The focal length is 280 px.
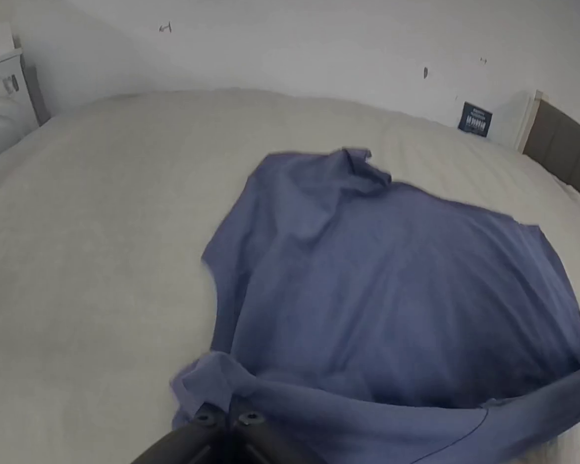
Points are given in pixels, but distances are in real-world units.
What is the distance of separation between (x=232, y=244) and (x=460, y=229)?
0.348 m

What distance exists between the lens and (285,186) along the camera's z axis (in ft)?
1.235

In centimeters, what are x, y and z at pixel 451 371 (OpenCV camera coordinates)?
(16.3, 12.1, 22.4)

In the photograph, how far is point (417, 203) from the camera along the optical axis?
0.420 metres

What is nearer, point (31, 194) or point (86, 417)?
point (86, 417)

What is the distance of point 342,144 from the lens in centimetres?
57.3

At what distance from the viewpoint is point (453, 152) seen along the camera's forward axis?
70.6 centimetres

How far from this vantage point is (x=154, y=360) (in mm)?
196

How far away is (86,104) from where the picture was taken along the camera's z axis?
0.833 m

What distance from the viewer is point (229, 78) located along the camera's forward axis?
96.8 cm

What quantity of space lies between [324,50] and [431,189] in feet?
2.443

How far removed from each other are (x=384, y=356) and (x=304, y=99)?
0.860 metres

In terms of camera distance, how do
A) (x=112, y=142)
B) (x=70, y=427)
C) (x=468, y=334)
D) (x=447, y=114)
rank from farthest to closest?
(x=447, y=114) > (x=112, y=142) > (x=468, y=334) > (x=70, y=427)

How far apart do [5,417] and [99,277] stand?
7.08 inches

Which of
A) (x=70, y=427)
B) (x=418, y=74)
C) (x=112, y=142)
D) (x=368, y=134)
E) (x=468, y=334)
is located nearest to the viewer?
(x=70, y=427)

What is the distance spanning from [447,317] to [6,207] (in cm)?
68.9

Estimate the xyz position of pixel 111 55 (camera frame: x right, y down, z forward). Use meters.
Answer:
(-0.636, -0.745, 0.835)

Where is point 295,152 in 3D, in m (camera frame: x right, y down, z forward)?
(0.013, -0.134, 0.469)

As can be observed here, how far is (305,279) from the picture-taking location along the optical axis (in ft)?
0.899

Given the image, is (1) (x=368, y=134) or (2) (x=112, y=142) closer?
(2) (x=112, y=142)

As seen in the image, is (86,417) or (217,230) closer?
(86,417)

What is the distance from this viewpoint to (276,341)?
0.222 m

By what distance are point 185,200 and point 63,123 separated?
2.360ft
